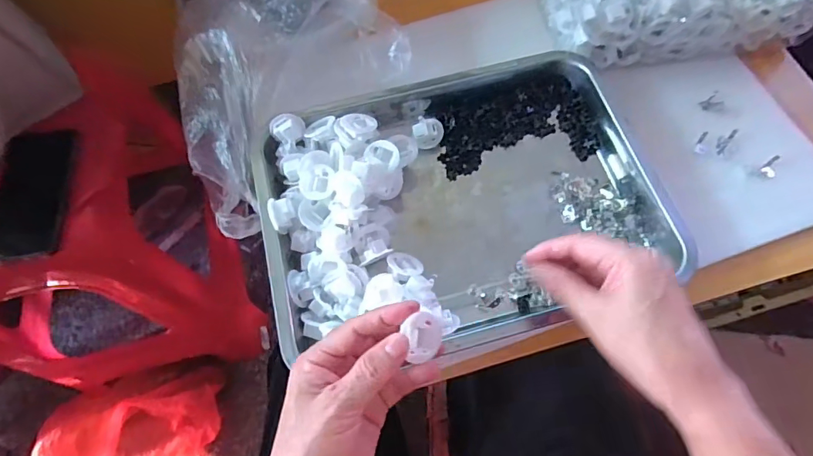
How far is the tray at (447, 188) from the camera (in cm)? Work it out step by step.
Edges: (276, 329), (688, 231)
Actual size: about 41.8 cm
Size in the image = sqrt((688 - 276)^2 + (329 - 231)^2) = 423 px
Focal length: about 460 px
Distance = focal length * actual size / size in the image = 460 * 41.8 / 423 = 45.5 cm
